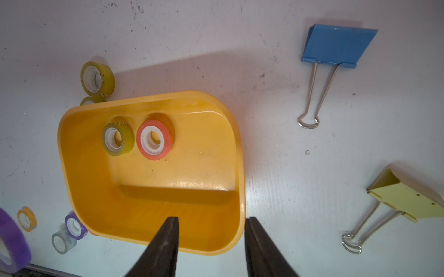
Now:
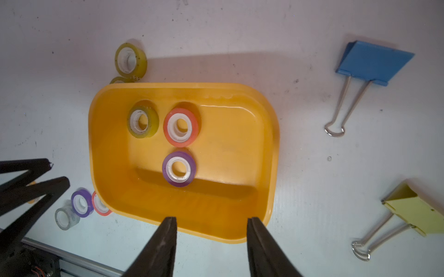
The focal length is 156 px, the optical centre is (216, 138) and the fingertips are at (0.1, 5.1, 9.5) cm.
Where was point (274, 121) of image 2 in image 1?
[234, 124]
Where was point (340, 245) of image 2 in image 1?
[329, 239]
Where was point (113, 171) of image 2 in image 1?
[95, 193]
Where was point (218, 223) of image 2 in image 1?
[203, 234]
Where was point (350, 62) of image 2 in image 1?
[313, 48]
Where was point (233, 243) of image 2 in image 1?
[216, 254]
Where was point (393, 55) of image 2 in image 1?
[355, 35]
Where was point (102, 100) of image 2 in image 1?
[68, 125]
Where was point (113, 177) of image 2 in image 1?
[96, 199]
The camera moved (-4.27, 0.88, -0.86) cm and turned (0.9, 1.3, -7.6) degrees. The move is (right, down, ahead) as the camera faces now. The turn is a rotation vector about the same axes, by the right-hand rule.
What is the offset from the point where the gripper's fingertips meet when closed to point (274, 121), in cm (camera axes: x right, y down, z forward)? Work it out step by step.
Match in image 1: (234, 124)
Lens distortion: small
Without the rotation = (234, 124) rotated by (-0.9, -1.3, 7.6) degrees = (232, 129)
Disparity in x = 232 - 274 = -42 px
Pixels from centre = 232 - 216 = 16 px
Depth = (focal length × move right - pixels from centre × move ahead) / disparity = (156 × (-4.27) - 16 × (-0.86)) / (-42) = (-666.12 - (-13.76)) / (-42) = -652.36 / (-42) = 15.5 cm
Right of the camera = (x - centre x) × depth / focal length = (274 - 216) × 15.5 / 156 = 5.8 cm
Down from the camera = (y - centre y) × depth / focal length = (121 - 138) × 15.5 / 156 = -1.7 cm
From the fingertips = (right, down, depth) - fingertips = (5.8, -1.7, 15.5) - (0.1, 5.1, 9.5) = (5.7, -6.8, 6.0) cm
If I closed now, would that point be between the fingertips? no
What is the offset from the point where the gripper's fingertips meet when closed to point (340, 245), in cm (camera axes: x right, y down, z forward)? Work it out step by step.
Match in image 1: (329, 239)
Lens distortion: small
Without the rotation = (329, 239) rotated by (-0.9, -1.3, 7.6) degrees = (311, 255)
Disparity in x = 311 - 340 = -29 px
Pixels from centre = 311 - 216 = 95 px
Depth = (focal length × move right - pixels from centre × move ahead) / disparity = (156 × (-4.27) - 95 × (-0.86)) / (-29) = (-666.12 - (-81.7)) / (-29) = -584.42 / (-29) = 20.2 cm
Right of the camera ≈ 16.2 cm
Down from the camera ≈ 13.0 cm
From the fingertips = (right, down, depth) - fingertips = (16.2, 13.0, 20.2) - (0.1, 5.1, 9.5) = (16.1, 7.9, 10.7) cm
If I closed now, would that point be between the fingertips? no
